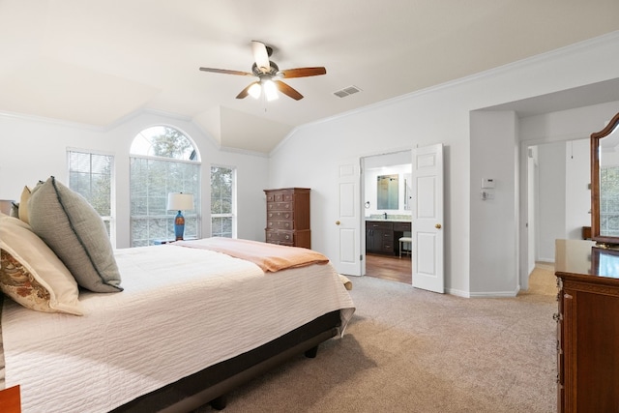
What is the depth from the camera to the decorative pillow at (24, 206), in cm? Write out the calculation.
Edge pixels: (26, 185), (23, 221)
Physical span across the view: about 18.6 cm
Span in pixels = sqrt((26 - 23)^2 + (221 - 185)^2) = 36 px
Focal length: about 280 px
Distance from the camera = focal length * physical span / span in pixels = 280 * 18.6 / 36 = 144.7 cm
